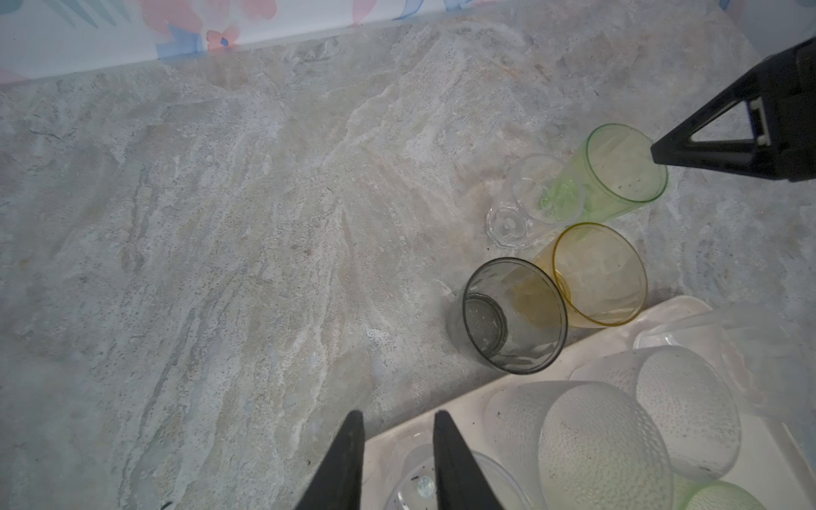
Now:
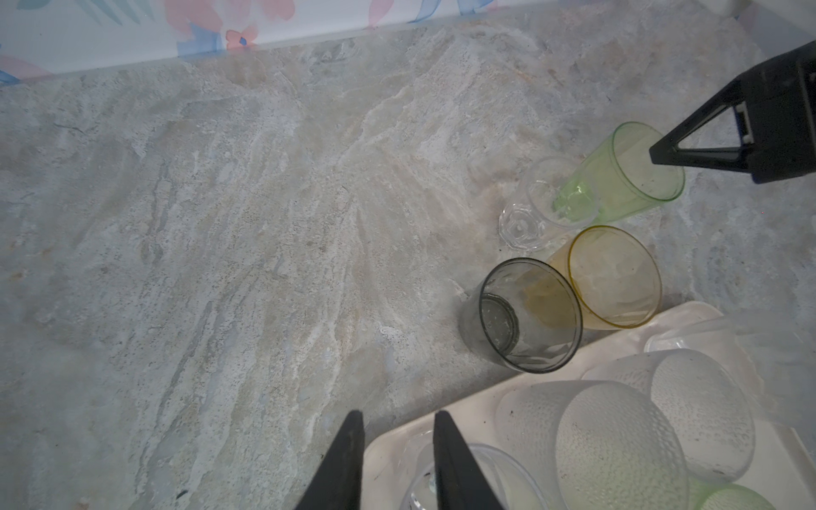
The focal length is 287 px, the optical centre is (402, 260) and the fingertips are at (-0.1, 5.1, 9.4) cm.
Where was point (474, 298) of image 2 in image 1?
[459, 299]
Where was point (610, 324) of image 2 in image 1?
[595, 323]
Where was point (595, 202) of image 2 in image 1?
[580, 200]
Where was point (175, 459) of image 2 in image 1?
[158, 470]
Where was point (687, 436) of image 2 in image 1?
[675, 432]
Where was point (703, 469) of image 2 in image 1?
[690, 466]
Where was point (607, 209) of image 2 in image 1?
[592, 206]
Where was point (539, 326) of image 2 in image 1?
[527, 325]
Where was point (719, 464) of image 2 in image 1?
[705, 460]
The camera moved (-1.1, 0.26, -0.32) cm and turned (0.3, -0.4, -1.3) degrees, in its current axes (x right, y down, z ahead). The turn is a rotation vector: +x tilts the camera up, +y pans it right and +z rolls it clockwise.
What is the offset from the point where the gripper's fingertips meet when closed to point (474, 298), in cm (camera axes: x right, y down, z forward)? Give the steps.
Match in image 1: (459, 299)
Lens distortion: small
Without the rotation = (459, 299) rotated by (-0.3, 0.4, 1.3) degrees = (460, 302)
Shift in x = 460 - 474 = -14 px
Pixels from centre = 460 - 402 = 58 px
Depth = (focal length * move right - pixels from centre * move ahead) / shift = (287 * (-1.1) - 58 * (-0.32)) / (-14) = (-315.7 - (-18.56)) / (-14) = -297.14 / (-14) = 21.2 cm
Right of the camera: about 5.3 cm
Down from the camera: about 2.6 cm
From the fingertips = (right, down, depth) - fingertips = (5.3, 2.6, 21.2) - (-0.1, 5.1, 9.4) = (5.4, -2.5, 11.8) cm
Would the fingertips close on that exact spot? no
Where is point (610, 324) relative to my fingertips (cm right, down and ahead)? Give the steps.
Match in image 1: (595, 323)
Lens distortion: small
Without the rotation = (595, 323) rotated by (-0.3, 0.4, 1.3) degrees = (597, 329)
Shift in x = 597 - 610 = -13 px
Pixels from centre = 597 - 402 = 195 px
Depth = (focal length * move right - pixels from centre * move ahead) / shift = (287 * (-1.1) - 195 * (-0.32)) / (-13) = (-315.7 - (-62.4)) / (-13) = -253.3 / (-13) = 19.5 cm
Right of the camera: about 14.1 cm
Down from the camera: about 4.1 cm
From the fingertips = (right, down, depth) - fingertips = (14.1, 4.1, 19.5) - (-0.1, 5.1, 9.4) = (14.2, -1.0, 10.1) cm
Would the fingertips close on that exact spot? no
